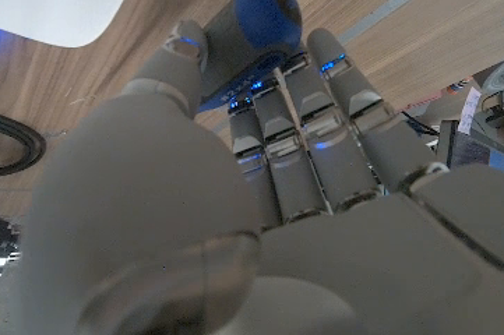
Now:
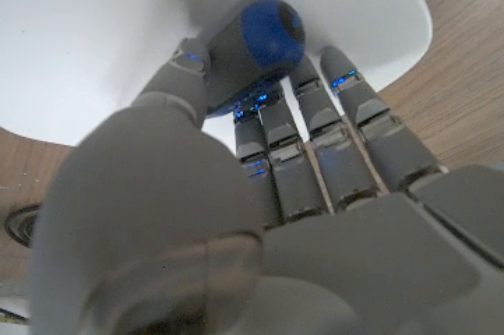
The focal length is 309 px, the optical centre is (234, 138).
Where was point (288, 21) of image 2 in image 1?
moved
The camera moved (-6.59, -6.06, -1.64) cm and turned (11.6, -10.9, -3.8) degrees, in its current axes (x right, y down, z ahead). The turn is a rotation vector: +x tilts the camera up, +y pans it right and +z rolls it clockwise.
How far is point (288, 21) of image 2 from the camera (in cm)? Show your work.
Match in image 1: it moved, so can't triangulate
Estimated depth ≈ 13.1 cm
